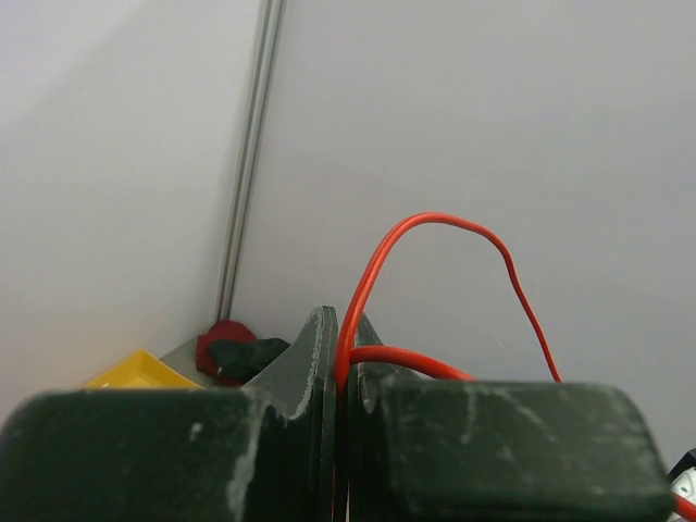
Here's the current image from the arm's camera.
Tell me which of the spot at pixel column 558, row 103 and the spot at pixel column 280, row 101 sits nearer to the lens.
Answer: The spot at pixel column 558, row 103.
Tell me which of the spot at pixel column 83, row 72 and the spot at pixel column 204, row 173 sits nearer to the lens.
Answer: The spot at pixel column 83, row 72.
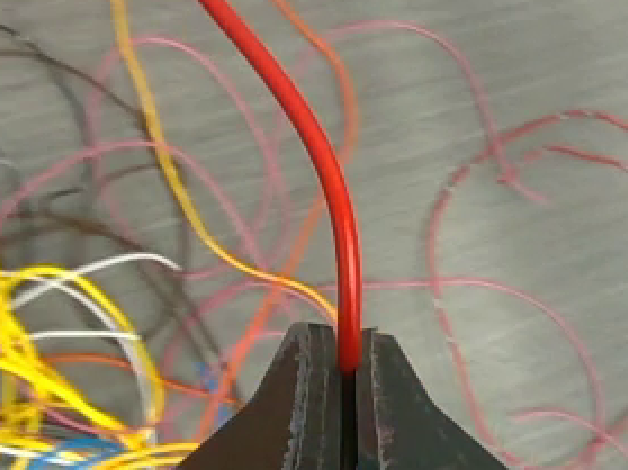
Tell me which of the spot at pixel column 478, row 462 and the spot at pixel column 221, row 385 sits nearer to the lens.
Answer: The spot at pixel column 478, row 462.
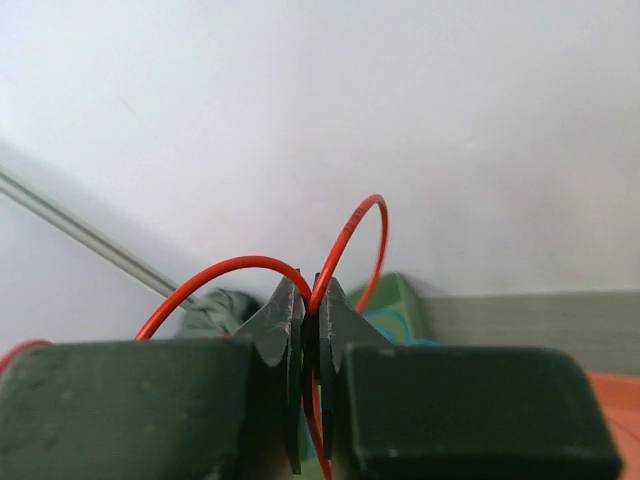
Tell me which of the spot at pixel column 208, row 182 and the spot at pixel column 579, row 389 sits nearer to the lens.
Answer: The spot at pixel column 579, row 389.
